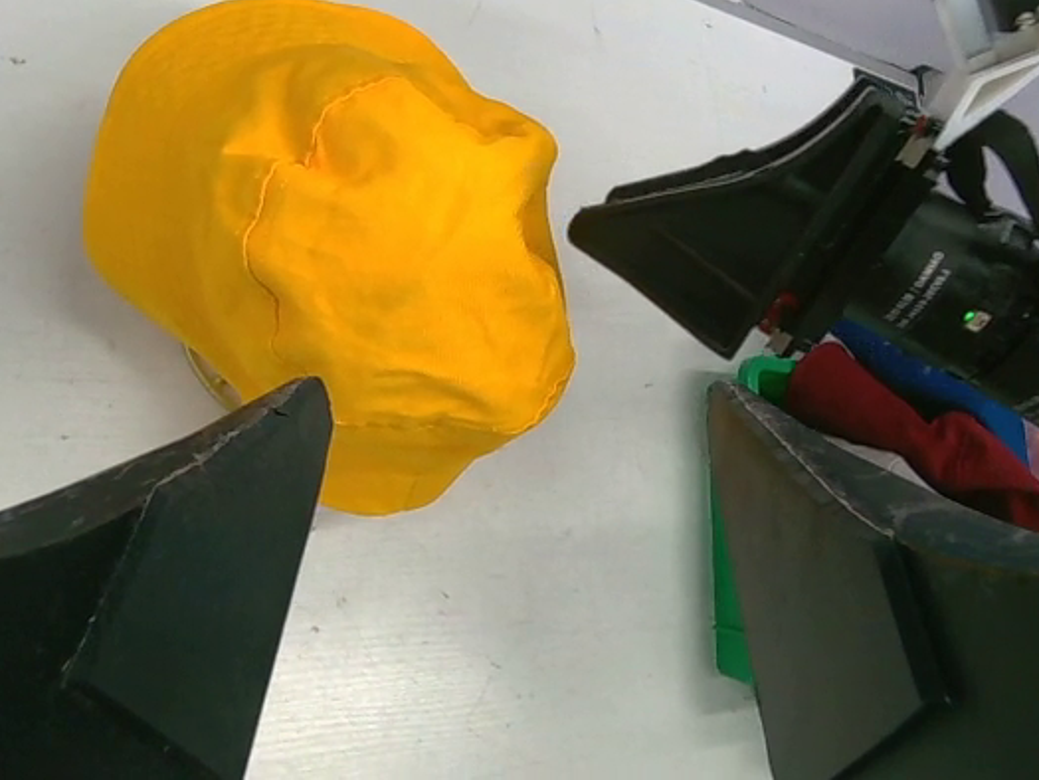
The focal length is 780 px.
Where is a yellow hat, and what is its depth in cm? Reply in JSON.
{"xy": [313, 204], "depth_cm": 25.4}
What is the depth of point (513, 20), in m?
0.60
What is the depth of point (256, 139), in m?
0.27
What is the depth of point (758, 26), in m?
0.76
